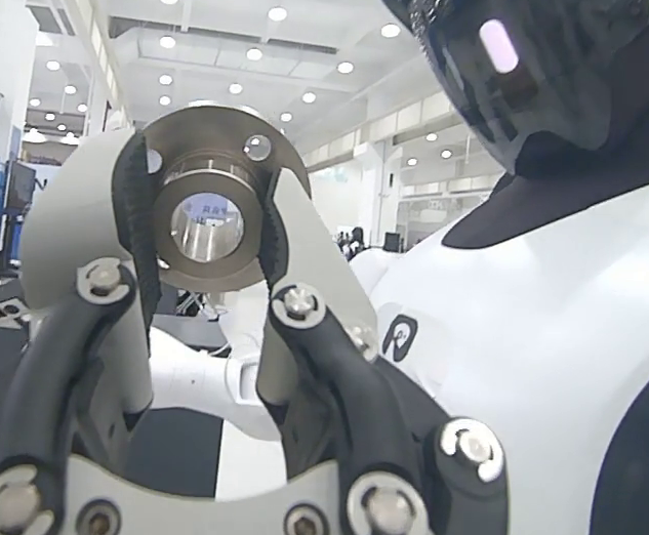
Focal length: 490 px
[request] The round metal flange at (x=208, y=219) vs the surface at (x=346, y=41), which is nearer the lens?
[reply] the round metal flange at (x=208, y=219)
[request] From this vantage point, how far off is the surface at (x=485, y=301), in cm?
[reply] approx. 33.1 cm
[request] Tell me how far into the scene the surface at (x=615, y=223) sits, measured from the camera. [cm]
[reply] approx. 32.3 cm
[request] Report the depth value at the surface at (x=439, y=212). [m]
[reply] approx. 8.405 m
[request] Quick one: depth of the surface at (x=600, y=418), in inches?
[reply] approx. 10.5 in
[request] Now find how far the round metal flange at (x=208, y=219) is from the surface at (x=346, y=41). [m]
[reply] approx. 7.715 m
